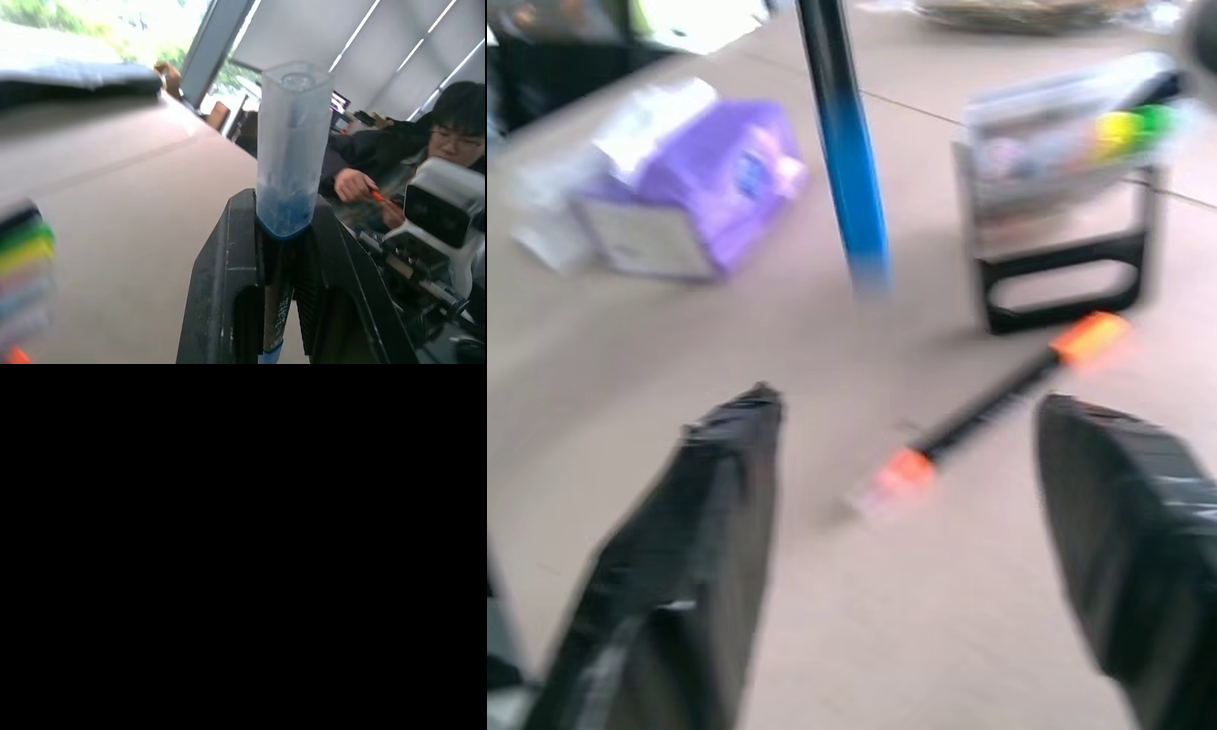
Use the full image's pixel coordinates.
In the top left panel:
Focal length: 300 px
For this image, is the pen @ column 292, row 144 less than 10 centimeters away from the camera?
yes
For this image, is the spot at column 295, row 157 less than 3 centimeters away from the camera?
no
For this image, is the spot at column 280, row 297 less than 20 centimeters away from the camera?
yes
For this image, is the spot at column 163, row 149 less than 25 centimeters away from the camera?
no
